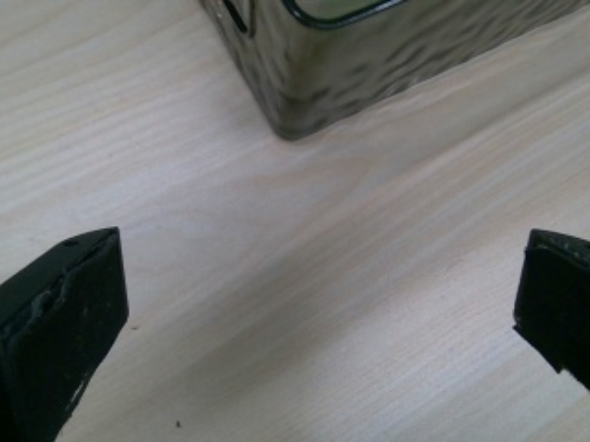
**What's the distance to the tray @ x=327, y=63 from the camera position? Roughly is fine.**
Looks like 0.13 meters.

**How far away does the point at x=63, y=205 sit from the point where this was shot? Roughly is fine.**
0.17 meters, roughly.

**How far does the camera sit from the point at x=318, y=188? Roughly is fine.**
0.18 meters or so.

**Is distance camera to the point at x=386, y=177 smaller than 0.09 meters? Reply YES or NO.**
NO.

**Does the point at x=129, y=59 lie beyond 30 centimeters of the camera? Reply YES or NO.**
NO.

